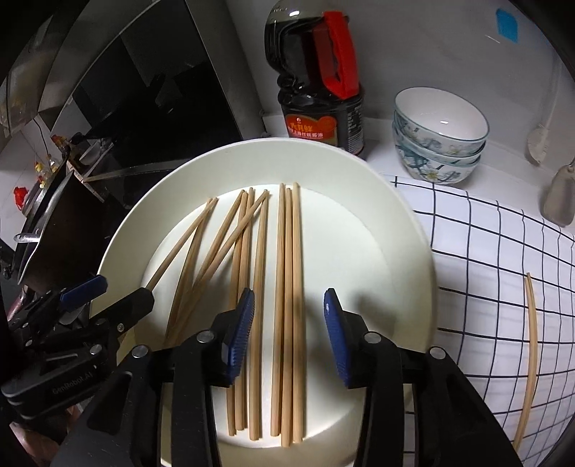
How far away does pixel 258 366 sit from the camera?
0.150m

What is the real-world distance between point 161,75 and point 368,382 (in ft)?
1.244

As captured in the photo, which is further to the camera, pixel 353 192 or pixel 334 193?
pixel 334 193

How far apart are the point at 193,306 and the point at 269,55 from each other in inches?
10.24

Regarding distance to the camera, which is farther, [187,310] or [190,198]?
[190,198]

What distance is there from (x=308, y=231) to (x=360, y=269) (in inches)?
2.32

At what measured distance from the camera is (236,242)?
210mm

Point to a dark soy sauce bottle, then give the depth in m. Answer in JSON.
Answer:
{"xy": [320, 83], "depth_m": 0.179}

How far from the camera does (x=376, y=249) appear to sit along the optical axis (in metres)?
0.180

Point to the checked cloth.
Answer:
(485, 259)

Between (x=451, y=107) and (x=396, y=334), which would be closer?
(x=396, y=334)

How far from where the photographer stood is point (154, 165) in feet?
1.309

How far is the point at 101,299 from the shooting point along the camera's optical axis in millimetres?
159

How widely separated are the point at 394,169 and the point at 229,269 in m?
0.235

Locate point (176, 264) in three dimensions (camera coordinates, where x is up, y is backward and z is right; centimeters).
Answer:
(-2.1, -21.7, -12.0)

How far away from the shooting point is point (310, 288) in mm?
176

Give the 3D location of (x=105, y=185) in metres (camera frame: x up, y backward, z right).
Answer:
(0.179, -0.476, -0.549)

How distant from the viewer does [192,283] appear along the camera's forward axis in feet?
0.656

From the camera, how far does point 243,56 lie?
0.768 ft
